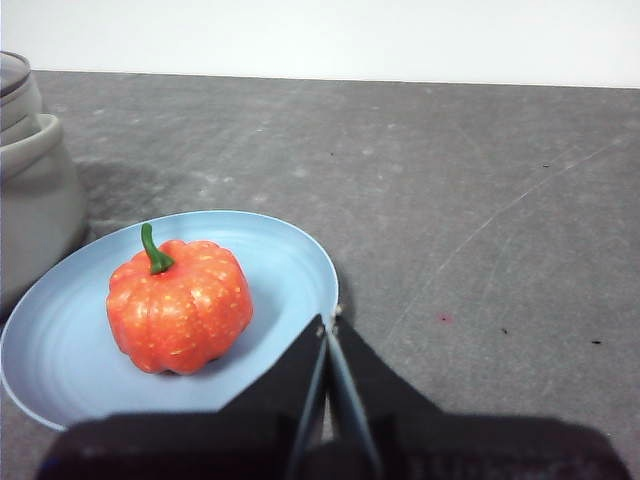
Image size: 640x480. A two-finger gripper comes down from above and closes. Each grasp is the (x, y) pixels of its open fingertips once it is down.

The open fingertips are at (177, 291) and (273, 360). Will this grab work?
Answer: No

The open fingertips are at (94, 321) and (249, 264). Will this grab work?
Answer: Yes

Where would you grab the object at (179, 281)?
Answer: [[92, 318], [253, 267]]

